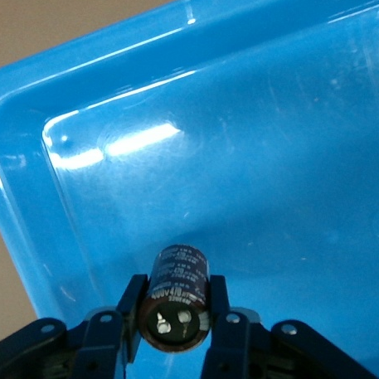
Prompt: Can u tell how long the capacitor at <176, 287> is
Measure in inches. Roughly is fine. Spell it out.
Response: Two inches.

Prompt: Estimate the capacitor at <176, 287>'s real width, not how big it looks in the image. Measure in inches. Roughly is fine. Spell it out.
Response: One inch.

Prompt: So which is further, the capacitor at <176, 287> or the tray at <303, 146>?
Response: The tray.

